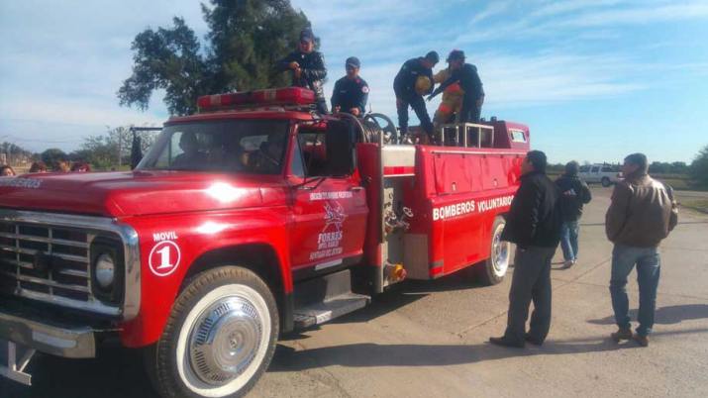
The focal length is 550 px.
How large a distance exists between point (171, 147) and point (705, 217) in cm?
1971

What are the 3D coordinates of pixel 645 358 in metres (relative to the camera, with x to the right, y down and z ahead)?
(2.63, 1.45, 5.02)

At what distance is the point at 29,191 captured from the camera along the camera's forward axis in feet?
11.9

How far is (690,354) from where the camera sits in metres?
5.09

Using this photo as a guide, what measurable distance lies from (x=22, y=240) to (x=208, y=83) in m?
26.1

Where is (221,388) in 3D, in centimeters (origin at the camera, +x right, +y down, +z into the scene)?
(-92, 132, 385)

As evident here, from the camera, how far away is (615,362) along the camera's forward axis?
4910 mm

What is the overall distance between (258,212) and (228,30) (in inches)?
1057

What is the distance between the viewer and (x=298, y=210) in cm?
445

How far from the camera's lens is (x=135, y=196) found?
3328 millimetres

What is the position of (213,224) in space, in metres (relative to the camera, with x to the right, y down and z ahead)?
(-0.93, 0.17, 3.68)

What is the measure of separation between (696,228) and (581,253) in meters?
6.94

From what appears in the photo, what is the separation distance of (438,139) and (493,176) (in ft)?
3.18

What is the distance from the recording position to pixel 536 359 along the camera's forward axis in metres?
4.95

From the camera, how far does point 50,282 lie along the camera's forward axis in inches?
138

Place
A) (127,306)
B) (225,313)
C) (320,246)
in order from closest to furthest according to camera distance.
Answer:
(127,306) → (225,313) → (320,246)

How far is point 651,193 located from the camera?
521 cm

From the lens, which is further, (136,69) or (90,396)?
(136,69)

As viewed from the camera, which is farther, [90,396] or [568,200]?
[568,200]

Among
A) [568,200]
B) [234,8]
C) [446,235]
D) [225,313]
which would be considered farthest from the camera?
[234,8]

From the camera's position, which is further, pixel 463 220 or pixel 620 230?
pixel 463 220

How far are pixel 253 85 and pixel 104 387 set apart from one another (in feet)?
80.1

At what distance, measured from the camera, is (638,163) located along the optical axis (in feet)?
17.4
